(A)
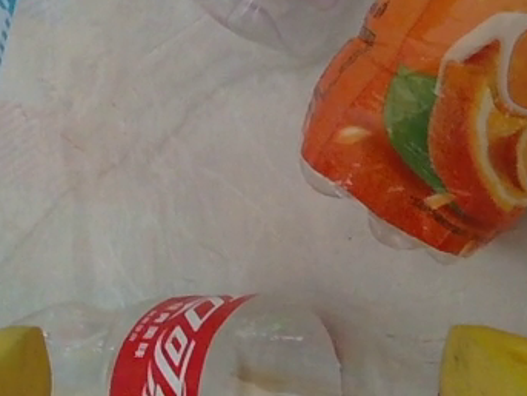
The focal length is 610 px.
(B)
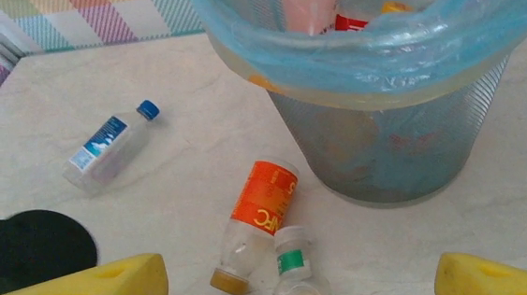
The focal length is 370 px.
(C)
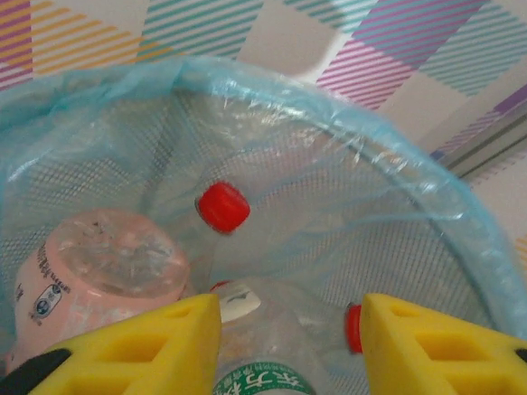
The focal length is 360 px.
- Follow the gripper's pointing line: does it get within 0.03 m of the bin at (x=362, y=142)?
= no
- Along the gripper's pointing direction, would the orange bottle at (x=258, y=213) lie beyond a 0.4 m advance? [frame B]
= no
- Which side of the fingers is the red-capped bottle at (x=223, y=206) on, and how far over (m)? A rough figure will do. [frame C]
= 0.04 left
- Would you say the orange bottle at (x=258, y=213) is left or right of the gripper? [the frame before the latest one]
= left
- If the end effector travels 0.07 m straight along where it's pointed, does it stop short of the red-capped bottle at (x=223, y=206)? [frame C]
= yes
